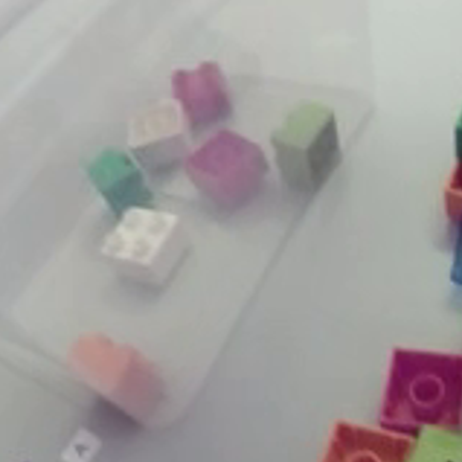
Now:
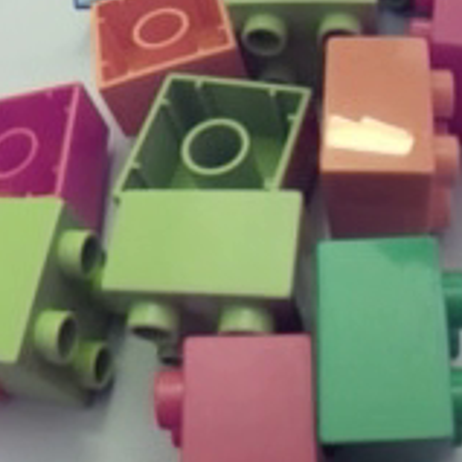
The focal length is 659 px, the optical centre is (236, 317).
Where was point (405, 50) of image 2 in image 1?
out of view
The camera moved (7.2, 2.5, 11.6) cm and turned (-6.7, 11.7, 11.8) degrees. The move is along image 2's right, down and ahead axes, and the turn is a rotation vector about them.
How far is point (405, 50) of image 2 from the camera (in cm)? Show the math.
Same point in image 1: out of view, so can't triangulate
Depth by eye ~ 11.2 cm
